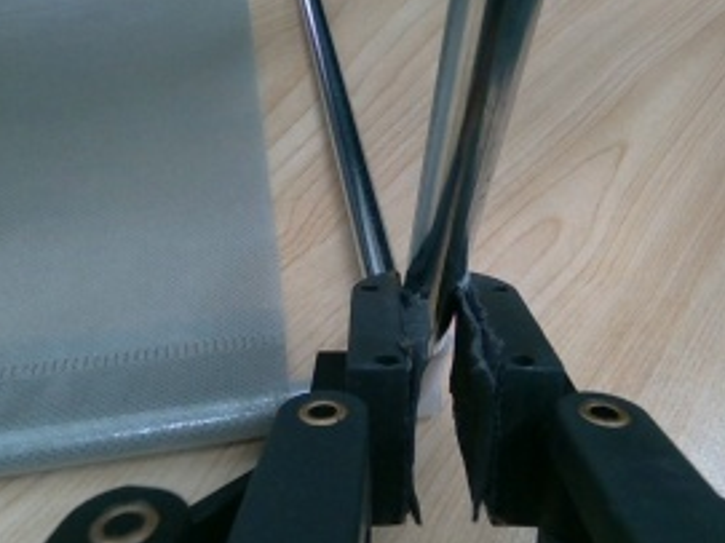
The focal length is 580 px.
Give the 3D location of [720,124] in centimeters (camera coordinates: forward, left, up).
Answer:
(20.8, -13.0, 5.3)

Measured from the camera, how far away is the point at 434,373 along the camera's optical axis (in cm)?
11.7

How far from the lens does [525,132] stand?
0.200 m

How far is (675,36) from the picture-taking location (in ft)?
0.815

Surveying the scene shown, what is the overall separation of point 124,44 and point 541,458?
0.216 meters

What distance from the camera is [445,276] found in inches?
3.62

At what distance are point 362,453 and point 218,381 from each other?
0.080 meters

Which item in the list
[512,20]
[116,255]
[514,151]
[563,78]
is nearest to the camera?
[512,20]

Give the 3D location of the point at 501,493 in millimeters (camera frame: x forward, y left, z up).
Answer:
(78, -19, -30)

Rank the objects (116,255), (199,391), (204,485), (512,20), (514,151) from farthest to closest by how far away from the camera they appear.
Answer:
(514,151) > (116,255) > (199,391) > (204,485) > (512,20)

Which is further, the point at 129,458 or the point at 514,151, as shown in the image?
the point at 514,151

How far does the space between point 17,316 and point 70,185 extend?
0.047 m

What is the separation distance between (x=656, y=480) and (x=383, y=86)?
181mm

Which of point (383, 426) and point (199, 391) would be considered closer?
point (383, 426)

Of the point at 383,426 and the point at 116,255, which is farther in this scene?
the point at 116,255

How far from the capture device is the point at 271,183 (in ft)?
0.586

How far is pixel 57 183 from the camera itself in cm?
17.3

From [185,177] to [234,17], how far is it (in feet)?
0.319

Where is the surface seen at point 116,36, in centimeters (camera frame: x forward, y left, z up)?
(22.6, 9.5, 9.1)

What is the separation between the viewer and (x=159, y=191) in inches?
6.83

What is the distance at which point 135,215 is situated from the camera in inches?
6.57

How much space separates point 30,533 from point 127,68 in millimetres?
161

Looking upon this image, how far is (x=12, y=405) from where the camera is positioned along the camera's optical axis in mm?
129
